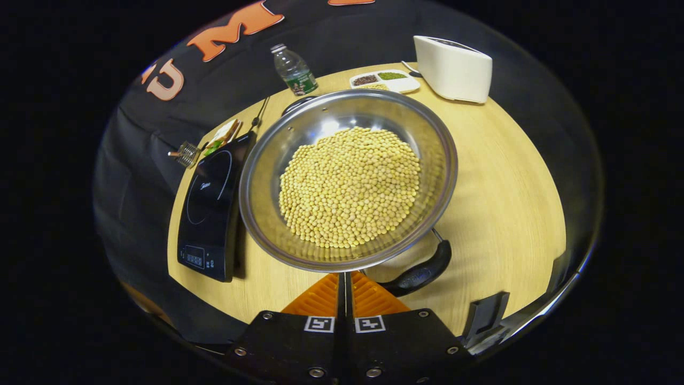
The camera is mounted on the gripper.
Query: How far back is the surface at (450, 118) relative to the surface at (483, 147), as seen by the camera?
Result: around 4.0 centimetres
Query: how about the surface at (313, 120), is it farther than 50 centimetres from the camera
True or false?
Result: false
Query: What's the depth to the surface at (460, 176)?
Result: around 18.3 centimetres
Query: How far away does the surface at (292, 95) sit from the point where this was shot?
Result: around 44.2 centimetres
Query: In terms of depth, which comes first from the camera: the surface at (460, 145) or the surface at (290, 97)?
Result: the surface at (460, 145)
